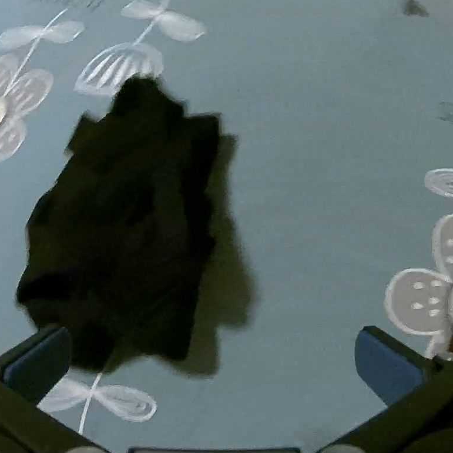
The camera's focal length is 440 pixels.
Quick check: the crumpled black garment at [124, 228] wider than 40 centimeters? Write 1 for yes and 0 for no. 0
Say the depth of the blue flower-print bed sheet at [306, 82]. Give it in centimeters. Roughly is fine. approx. 50 centimeters
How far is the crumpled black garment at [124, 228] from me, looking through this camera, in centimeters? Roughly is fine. approx. 39 centimeters
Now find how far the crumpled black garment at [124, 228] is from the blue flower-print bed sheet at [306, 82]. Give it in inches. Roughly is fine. approx. 11 inches
